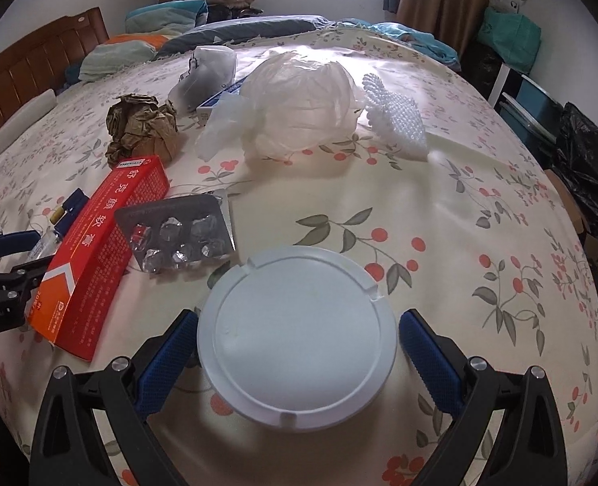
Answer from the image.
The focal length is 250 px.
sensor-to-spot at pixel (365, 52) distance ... 49 cm
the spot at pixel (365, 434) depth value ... 8 cm
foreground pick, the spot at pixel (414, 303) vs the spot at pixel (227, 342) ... the spot at pixel (227, 342)
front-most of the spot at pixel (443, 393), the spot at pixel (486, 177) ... the spot at pixel (443, 393)
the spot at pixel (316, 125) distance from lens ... 15 cm
